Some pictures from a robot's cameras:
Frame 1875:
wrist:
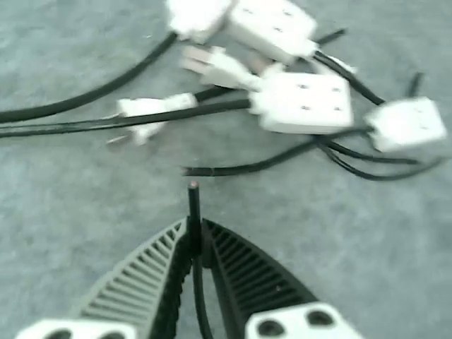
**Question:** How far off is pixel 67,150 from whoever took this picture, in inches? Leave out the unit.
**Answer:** 6.3

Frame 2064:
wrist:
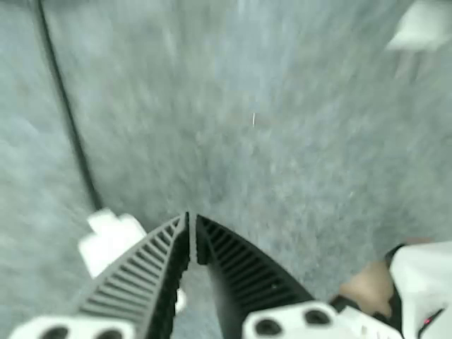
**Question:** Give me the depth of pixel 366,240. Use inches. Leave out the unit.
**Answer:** 7.9

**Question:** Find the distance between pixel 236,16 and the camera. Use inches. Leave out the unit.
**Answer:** 7.7

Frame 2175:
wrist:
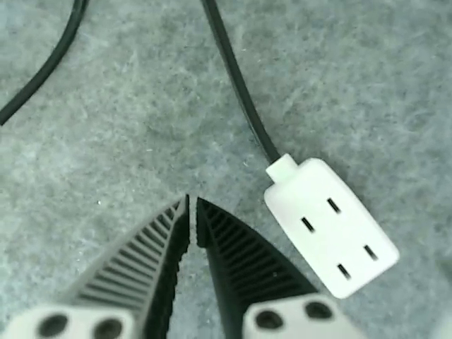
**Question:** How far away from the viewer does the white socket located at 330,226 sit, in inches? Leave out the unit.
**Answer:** 4.8

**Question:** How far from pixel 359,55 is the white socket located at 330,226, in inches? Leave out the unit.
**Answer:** 3.0

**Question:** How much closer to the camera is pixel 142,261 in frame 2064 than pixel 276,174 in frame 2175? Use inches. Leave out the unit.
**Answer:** 1.4

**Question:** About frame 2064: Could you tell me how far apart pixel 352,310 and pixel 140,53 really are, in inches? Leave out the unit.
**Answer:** 7.6

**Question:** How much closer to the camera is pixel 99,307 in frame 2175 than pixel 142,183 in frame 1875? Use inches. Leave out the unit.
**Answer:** 3.7

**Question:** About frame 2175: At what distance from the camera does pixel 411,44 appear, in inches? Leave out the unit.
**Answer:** 5.5

